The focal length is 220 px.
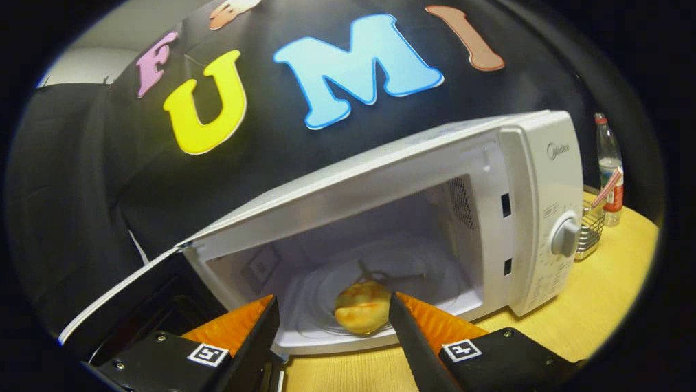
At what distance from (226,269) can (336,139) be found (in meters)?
0.412

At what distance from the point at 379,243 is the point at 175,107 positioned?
0.742 m

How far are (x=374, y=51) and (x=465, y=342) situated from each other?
0.603 meters

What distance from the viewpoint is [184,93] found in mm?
493

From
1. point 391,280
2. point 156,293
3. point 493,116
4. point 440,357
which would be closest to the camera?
point 440,357

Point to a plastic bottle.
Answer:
(609, 168)

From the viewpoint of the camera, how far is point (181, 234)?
578mm

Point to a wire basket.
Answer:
(590,229)

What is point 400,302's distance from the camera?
0.126 m

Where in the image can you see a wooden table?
[575,318]

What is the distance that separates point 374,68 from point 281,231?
19.48 inches

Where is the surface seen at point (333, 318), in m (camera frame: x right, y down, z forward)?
(-0.016, 0.177, 0.245)

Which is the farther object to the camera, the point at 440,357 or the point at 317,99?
the point at 317,99

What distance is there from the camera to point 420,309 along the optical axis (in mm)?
113

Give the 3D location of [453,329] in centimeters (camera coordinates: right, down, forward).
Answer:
(5.6, 7.6, 8.6)

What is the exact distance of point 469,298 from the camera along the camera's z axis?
201 mm

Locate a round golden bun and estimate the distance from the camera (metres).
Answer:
[363,307], 0.209 metres

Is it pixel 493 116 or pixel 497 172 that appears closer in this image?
pixel 497 172

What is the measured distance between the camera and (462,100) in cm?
45.1

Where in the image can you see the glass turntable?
(410, 263)

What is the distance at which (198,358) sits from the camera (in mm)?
47

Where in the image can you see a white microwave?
[533, 181]

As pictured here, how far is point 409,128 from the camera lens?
0.489 meters
